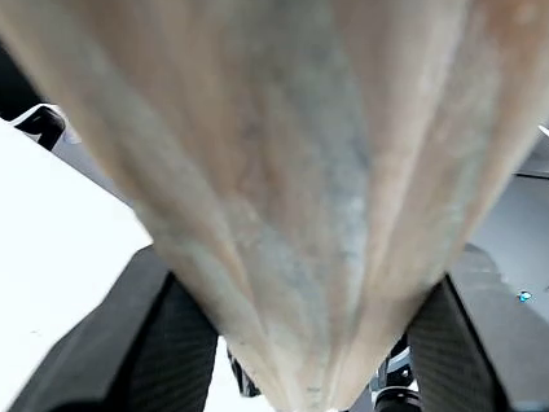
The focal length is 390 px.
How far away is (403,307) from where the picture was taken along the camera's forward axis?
0.221ft

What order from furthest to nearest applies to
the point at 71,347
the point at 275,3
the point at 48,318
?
the point at 48,318, the point at 71,347, the point at 275,3

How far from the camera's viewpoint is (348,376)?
3.48 inches

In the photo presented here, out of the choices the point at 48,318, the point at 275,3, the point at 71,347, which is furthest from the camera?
the point at 48,318

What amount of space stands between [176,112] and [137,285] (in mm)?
36

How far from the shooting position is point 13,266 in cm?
41.6

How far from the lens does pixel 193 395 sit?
7.4 centimetres

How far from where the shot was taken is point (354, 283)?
5.8cm

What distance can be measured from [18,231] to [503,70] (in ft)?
1.748

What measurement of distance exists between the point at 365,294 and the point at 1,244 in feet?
1.566

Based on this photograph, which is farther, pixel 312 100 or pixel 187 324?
pixel 187 324

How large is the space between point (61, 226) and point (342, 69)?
1.866 feet

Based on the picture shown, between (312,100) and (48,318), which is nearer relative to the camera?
(312,100)

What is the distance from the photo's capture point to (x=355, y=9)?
3.3cm

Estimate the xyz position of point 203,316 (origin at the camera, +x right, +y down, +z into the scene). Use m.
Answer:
(-0.014, 0.021, 0.077)

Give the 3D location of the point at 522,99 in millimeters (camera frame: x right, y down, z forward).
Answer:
(26, -11, 40)

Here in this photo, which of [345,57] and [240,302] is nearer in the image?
[345,57]

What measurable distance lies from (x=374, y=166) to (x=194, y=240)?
0.092ft

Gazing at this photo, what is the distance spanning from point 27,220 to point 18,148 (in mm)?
205

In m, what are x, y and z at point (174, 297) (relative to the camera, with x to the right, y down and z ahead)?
(-0.016, 0.015, 0.066)

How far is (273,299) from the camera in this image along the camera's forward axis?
0.203 feet

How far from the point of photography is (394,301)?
0.212 feet

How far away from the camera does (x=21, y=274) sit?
41.4 centimetres
